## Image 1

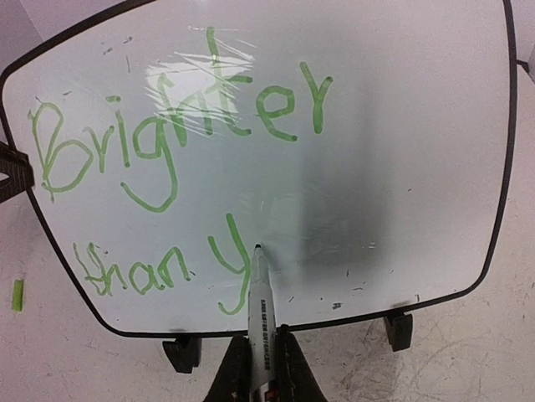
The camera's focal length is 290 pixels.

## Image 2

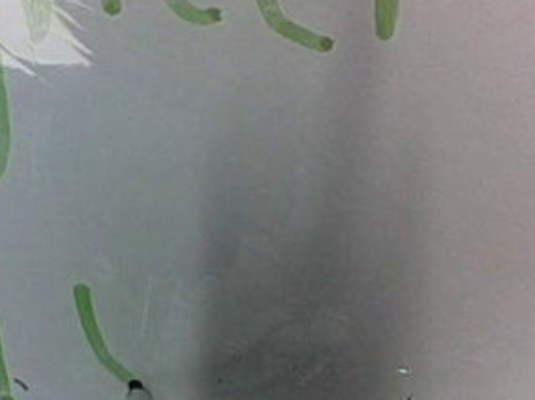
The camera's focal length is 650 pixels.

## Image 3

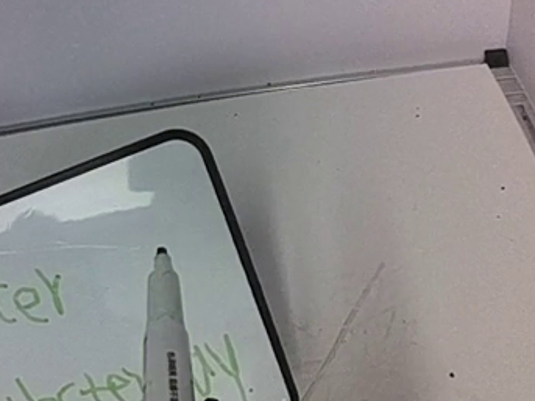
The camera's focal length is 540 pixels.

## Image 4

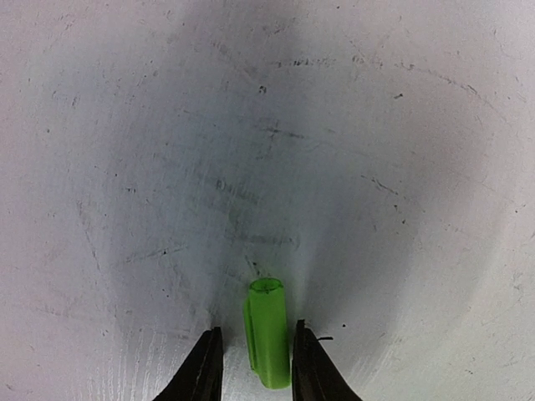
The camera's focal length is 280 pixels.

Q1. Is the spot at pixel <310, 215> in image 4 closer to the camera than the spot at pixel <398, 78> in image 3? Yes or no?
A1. yes

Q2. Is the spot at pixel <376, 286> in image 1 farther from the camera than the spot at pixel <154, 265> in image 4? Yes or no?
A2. yes

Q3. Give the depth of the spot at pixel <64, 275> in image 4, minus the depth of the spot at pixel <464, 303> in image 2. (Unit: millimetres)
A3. -42 millimetres

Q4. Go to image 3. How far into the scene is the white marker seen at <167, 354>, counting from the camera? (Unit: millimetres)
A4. 104 millimetres

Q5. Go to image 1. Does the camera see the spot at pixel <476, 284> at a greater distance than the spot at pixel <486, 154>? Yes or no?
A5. yes

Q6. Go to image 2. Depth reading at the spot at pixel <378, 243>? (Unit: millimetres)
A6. 128 millimetres

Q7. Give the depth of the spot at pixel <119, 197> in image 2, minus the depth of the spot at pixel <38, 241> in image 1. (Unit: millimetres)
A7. -185 millimetres

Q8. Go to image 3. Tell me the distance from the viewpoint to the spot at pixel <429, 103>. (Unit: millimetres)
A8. 571 millimetres

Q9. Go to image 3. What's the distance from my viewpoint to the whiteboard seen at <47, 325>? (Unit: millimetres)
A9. 306 millimetres

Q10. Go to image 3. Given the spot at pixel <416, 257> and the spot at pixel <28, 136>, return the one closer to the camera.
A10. the spot at pixel <416, 257>

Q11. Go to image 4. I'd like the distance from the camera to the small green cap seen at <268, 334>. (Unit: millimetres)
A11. 88 millimetres

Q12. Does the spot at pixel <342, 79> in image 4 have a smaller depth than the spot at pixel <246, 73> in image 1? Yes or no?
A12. yes

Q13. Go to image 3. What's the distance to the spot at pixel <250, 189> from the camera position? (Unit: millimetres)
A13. 531 millimetres

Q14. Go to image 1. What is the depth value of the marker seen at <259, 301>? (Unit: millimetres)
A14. 107 millimetres

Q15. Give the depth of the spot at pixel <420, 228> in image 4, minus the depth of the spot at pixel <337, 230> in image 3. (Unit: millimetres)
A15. -395 millimetres

